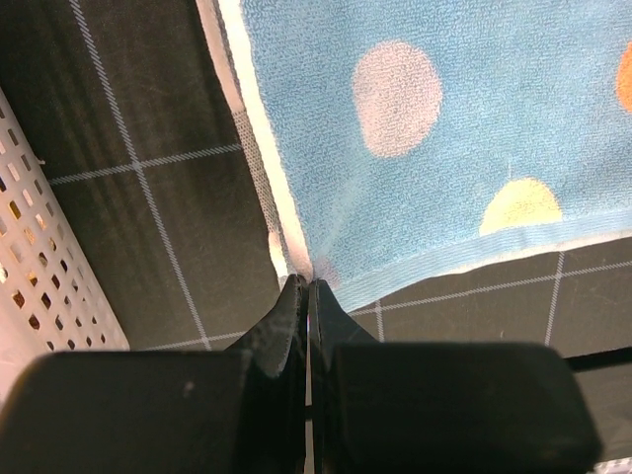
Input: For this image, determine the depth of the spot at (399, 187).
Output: 16.9cm
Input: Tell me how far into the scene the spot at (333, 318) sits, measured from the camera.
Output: 9.9cm
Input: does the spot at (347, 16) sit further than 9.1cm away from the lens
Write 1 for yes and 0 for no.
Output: 1
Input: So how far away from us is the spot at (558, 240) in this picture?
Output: 19.8cm
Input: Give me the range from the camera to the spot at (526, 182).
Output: 18.2cm
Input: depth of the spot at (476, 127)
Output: 16.7cm
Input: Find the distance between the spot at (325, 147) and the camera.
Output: 15.4cm
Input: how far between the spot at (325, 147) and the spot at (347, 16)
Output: 4.8cm
